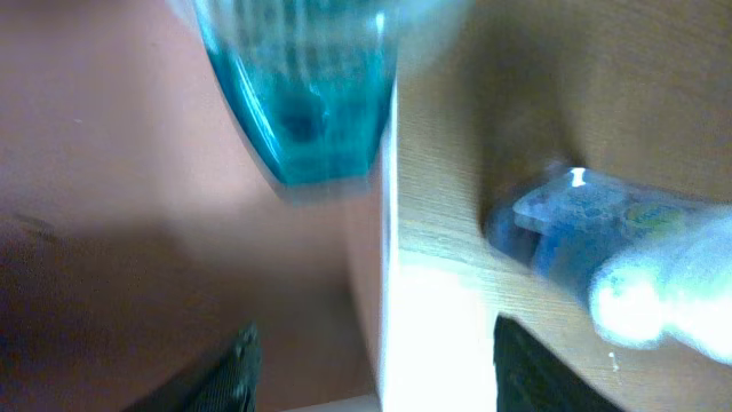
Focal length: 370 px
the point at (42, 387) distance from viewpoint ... 209 mm
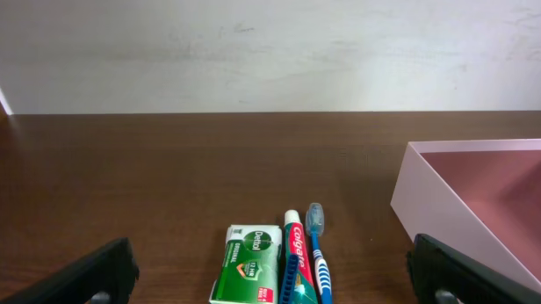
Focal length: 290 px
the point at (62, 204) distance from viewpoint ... 367 mm
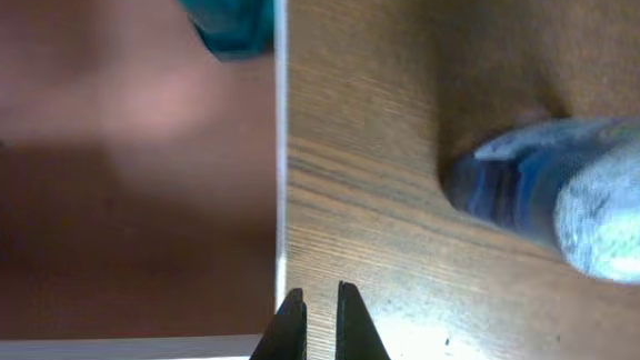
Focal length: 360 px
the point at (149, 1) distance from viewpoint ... 185 mm
